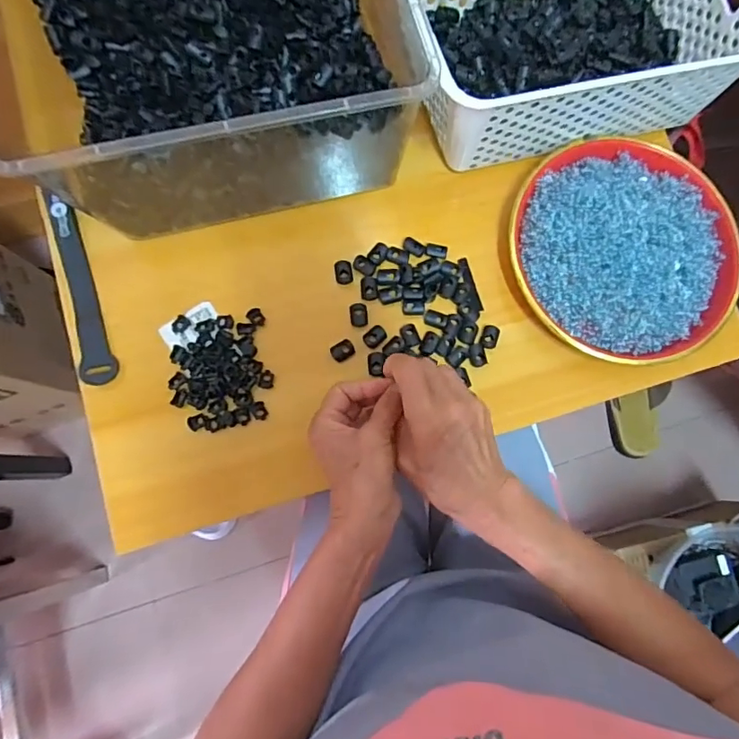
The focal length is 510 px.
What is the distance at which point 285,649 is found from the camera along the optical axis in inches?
13.01

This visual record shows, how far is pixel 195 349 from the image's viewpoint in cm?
45.4

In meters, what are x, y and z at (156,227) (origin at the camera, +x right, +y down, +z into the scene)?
(-0.183, -0.124, 0.480)

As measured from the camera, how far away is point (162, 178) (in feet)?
1.472

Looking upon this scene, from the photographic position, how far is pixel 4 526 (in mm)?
945

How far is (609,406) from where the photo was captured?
36.42 inches

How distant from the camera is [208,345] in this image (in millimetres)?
454

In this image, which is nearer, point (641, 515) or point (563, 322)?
point (563, 322)

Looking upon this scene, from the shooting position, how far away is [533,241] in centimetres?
45.4

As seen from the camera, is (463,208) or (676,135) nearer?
(463,208)

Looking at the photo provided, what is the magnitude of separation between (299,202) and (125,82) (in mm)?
178

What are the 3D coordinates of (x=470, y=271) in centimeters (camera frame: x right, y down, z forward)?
(9.8, -9.1, 46.8)

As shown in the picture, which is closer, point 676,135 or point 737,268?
point 737,268

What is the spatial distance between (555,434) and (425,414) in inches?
26.89

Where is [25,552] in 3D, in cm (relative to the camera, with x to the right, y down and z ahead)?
(-58.0, 31.9, 95.1)

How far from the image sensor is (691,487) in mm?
890

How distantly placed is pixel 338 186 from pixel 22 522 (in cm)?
85.6

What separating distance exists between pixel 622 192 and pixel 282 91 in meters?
0.321

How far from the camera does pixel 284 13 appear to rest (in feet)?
1.545

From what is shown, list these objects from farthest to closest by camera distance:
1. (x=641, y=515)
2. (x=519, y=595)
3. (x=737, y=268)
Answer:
1. (x=641, y=515)
2. (x=737, y=268)
3. (x=519, y=595)

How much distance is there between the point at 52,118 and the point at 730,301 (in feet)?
2.122

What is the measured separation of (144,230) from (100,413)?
16.3 centimetres

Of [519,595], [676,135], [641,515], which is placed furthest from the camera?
[641,515]
